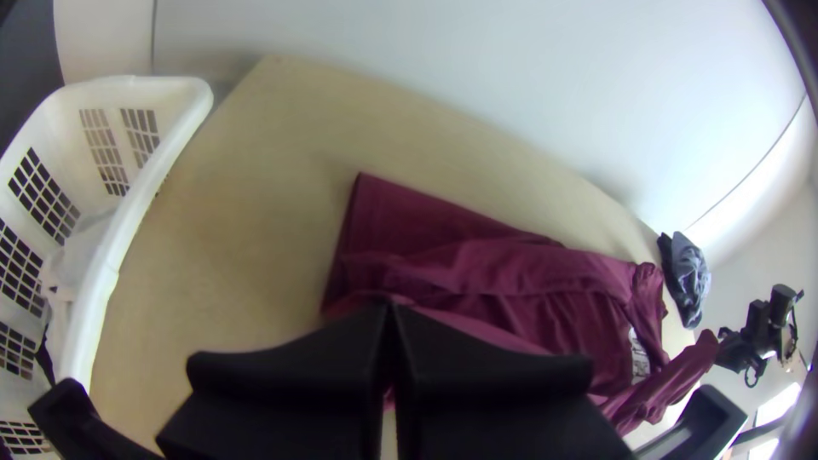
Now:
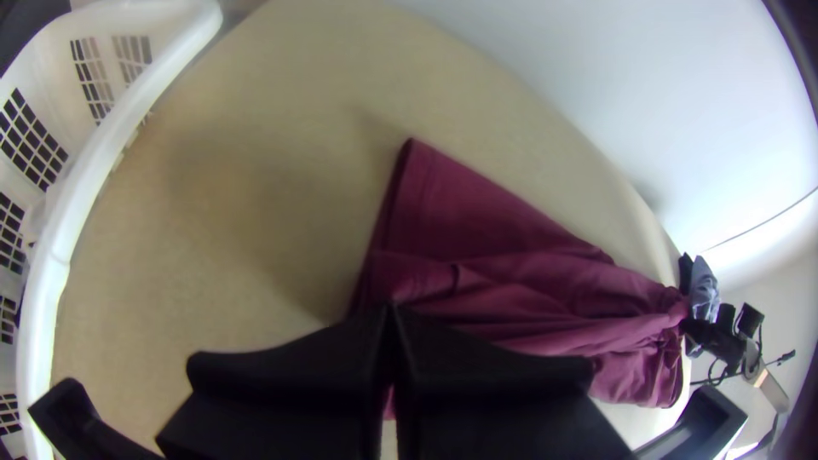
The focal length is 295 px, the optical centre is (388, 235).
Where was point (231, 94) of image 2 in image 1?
[227, 154]
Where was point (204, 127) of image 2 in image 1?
[210, 179]
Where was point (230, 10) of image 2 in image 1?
[217, 82]
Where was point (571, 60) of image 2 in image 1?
[508, 82]
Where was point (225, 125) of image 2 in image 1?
[226, 177]
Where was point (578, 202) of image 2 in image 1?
[522, 203]
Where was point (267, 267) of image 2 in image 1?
[264, 269]
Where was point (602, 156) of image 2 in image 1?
[551, 161]
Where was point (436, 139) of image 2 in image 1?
[383, 171]
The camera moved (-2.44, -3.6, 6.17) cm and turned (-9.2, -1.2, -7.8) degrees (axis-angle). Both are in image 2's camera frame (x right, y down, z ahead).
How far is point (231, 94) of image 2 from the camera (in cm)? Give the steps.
In image 1: (227, 154)
Lens distortion: too large to triangulate
Depth ~ 16.4 cm
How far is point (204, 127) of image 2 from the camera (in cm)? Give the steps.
In image 1: (210, 179)
Lens distortion: too large to triangulate
Depth ~ 15.0 cm
